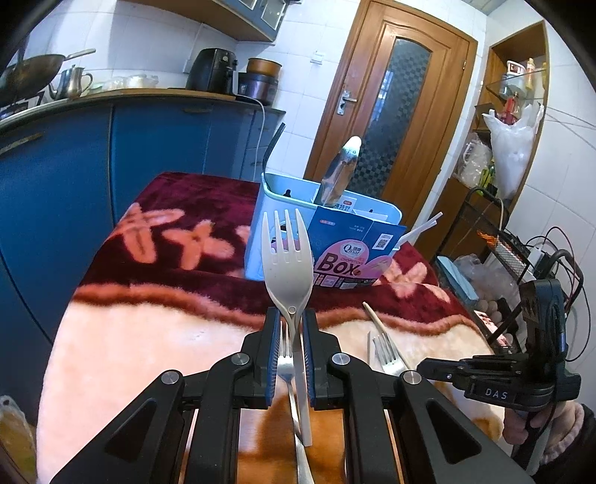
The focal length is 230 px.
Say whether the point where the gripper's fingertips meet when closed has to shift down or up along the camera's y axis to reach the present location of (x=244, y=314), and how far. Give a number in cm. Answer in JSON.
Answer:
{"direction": "down", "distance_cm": 2.4}

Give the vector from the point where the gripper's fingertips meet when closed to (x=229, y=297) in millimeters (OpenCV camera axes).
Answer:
(-66, 10, 100)

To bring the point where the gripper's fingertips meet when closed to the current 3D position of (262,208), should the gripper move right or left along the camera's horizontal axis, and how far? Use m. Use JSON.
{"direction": "left", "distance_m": 0.029}

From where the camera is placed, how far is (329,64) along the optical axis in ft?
3.67

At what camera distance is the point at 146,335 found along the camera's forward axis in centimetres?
16.4

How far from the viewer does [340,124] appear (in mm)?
1317

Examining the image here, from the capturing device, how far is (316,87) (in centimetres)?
122.6

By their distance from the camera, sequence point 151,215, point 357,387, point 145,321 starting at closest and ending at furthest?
point 357,387 < point 145,321 < point 151,215

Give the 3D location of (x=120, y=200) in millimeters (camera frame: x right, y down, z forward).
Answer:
(-514, -163, 529)

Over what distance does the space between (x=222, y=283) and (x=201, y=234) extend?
3.77 inches

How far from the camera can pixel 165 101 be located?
50.1 centimetres

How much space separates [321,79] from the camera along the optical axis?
1192 millimetres

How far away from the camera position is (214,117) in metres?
0.78

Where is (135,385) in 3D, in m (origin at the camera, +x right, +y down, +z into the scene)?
(-0.123, 0.102, 0.126)

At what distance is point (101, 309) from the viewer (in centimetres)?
16.2

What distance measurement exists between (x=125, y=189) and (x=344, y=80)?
4.585 ft

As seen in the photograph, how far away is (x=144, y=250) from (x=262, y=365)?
0.26m

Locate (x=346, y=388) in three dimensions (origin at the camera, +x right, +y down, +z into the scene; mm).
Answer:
(18, 44, 66)

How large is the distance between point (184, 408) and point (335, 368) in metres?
0.06

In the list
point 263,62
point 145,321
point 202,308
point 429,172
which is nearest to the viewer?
point 145,321

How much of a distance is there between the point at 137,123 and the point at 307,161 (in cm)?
122.3

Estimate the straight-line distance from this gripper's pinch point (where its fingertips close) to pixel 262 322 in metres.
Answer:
0.10

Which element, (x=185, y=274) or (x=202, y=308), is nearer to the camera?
(x=202, y=308)

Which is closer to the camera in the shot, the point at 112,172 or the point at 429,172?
the point at 112,172

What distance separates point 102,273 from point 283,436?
24.7 centimetres

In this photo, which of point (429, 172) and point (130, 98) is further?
point (429, 172)

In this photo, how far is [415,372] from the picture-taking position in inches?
2.60
